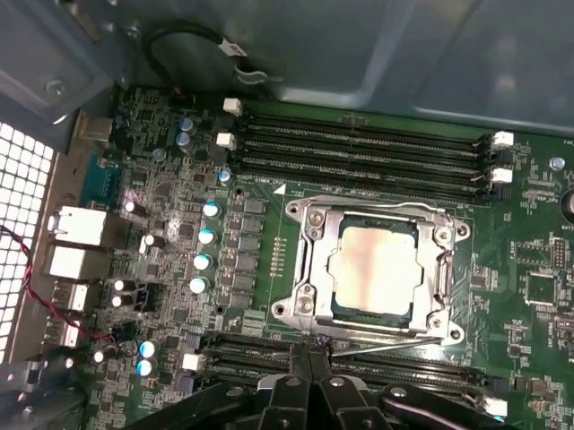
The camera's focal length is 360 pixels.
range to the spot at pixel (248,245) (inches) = 7.6
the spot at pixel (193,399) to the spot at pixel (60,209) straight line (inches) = 4.8
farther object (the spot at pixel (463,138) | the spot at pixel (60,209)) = spot at pixel (463,138)
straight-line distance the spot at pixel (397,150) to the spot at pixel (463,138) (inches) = 1.6
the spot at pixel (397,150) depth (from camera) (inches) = 8.0
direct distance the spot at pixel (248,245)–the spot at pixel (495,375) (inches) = 5.8
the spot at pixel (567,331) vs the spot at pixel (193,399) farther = spot at pixel (567,331)
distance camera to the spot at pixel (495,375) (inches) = 7.3
